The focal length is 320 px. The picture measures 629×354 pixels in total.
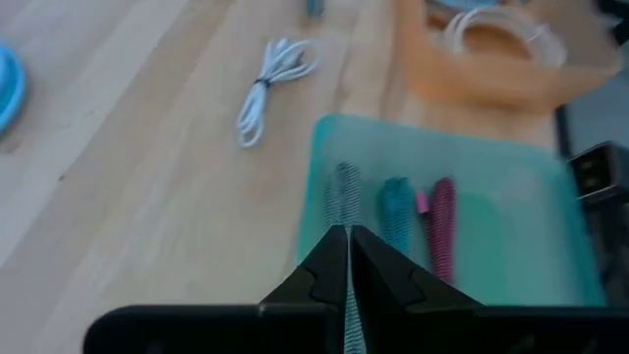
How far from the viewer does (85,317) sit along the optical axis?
0.700 ft

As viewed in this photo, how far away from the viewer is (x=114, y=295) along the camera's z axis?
0.221 m

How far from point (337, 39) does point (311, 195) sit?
0.631 feet

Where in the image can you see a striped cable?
[343,197]

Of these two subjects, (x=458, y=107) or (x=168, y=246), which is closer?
(x=168, y=246)

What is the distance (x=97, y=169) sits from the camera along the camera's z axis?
0.259 m

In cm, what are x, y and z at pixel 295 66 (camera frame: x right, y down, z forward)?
(-2.3, -11.7, 32.8)

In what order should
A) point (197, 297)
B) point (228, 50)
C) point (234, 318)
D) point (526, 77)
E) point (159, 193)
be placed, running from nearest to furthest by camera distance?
1. point (234, 318)
2. point (197, 297)
3. point (159, 193)
4. point (526, 77)
5. point (228, 50)

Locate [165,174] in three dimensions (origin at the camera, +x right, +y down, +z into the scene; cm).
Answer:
(-12.6, -0.5, 26.4)

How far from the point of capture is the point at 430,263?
25.3cm

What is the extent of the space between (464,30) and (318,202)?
0.942 ft

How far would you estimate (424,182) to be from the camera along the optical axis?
0.281 metres

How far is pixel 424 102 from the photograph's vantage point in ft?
1.085

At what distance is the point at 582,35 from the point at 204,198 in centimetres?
39.2

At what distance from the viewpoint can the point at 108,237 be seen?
0.779 ft

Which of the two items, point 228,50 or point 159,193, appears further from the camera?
point 228,50

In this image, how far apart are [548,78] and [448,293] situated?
1.027 feet

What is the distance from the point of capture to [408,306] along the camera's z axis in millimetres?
58
